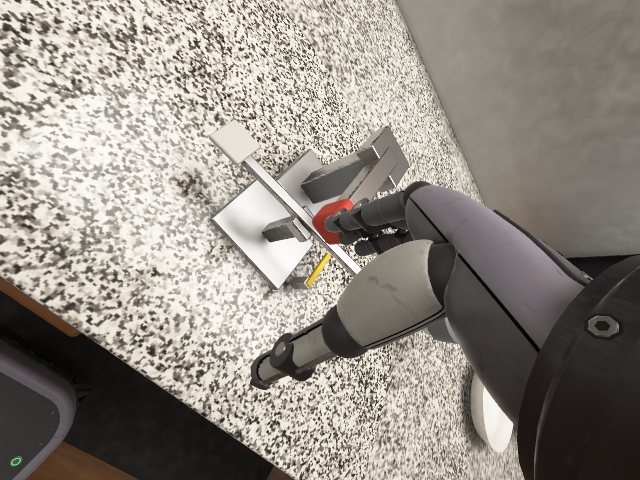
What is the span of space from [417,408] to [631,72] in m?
0.973

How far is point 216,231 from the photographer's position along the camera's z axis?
39.6 cm

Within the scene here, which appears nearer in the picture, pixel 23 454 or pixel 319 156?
pixel 319 156

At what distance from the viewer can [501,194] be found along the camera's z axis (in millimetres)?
1051

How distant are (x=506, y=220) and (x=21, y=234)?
0.394 meters

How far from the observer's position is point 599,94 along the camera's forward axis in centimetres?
73.7

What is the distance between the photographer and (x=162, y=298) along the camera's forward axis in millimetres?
343

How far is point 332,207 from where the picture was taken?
29.1 centimetres

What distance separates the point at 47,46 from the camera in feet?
0.983

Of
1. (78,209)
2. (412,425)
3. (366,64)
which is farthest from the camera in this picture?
(366,64)

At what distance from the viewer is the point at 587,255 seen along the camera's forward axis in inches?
40.91

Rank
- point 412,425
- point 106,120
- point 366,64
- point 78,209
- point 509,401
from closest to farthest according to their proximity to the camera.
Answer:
1. point 509,401
2. point 78,209
3. point 106,120
4. point 412,425
5. point 366,64

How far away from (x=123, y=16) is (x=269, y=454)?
0.626 meters

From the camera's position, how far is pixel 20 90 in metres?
0.282

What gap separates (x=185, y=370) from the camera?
35.0 centimetres

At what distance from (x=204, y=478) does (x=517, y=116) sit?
176.1 centimetres

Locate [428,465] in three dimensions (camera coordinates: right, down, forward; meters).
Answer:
(0.260, 0.539, 0.664)

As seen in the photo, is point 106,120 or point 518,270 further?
point 106,120

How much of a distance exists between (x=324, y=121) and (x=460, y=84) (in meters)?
0.593

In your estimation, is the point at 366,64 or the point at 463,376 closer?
the point at 366,64

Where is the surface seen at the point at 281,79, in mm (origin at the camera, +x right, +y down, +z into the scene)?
(-70, -293, 507)

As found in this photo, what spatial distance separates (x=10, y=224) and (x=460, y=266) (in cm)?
38.7

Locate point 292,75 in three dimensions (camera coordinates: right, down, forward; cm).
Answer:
(-5.2, -31.1, 52.6)
